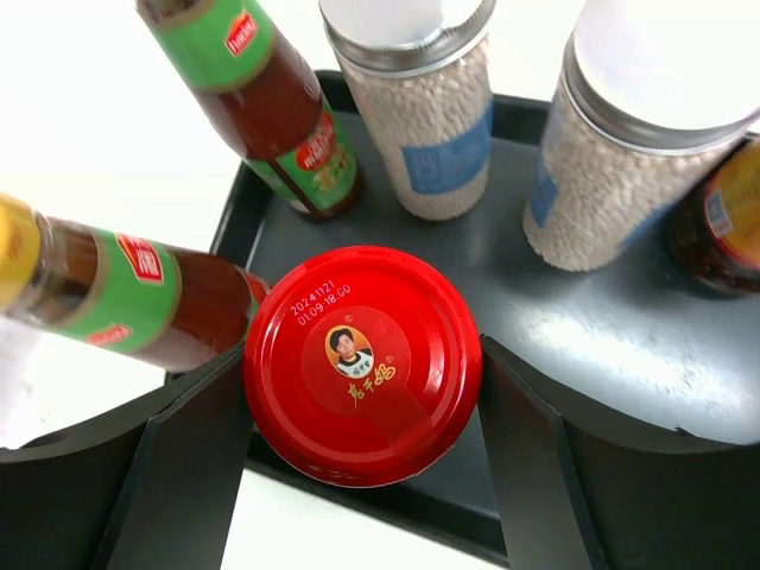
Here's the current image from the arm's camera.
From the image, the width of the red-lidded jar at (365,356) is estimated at 61 mm.
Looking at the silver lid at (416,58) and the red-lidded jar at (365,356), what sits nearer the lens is the red-lidded jar.
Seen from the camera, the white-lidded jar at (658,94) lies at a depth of 125 mm.
